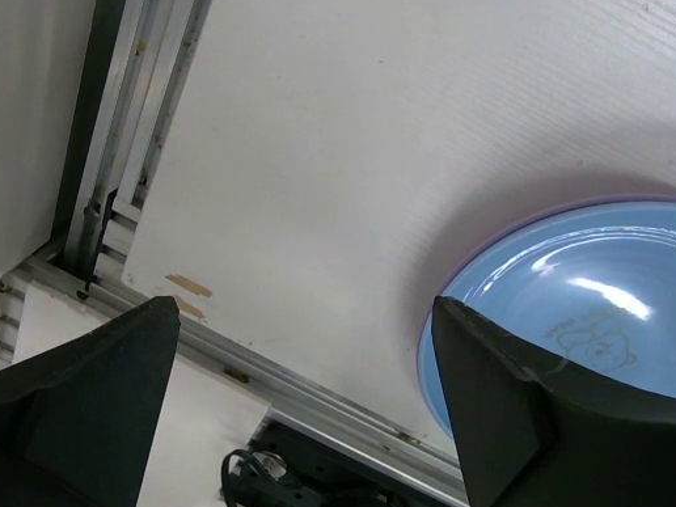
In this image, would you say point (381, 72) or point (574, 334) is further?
point (574, 334)

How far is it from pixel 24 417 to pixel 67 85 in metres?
0.303

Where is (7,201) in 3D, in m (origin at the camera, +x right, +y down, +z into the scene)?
(-0.211, -0.033, 0.317)

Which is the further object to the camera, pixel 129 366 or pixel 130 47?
pixel 130 47

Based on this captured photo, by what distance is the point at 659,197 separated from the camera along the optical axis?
253 millimetres

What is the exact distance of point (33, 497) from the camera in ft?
0.244

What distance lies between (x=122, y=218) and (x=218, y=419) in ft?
0.533

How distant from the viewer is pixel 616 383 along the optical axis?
0.279 feet

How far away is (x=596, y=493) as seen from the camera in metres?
0.062

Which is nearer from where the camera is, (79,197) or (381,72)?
(381,72)

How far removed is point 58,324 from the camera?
363 millimetres

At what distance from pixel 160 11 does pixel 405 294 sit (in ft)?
0.707

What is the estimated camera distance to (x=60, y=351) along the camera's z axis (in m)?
0.098

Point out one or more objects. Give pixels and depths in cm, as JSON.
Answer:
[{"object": "table", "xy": [422, 87], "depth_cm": 25.0}]

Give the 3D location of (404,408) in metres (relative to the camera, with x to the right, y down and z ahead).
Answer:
(0.044, 0.105, 0.349)

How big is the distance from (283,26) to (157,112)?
0.319 ft

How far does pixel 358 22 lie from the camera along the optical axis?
241mm

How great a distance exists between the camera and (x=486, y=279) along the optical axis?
278mm
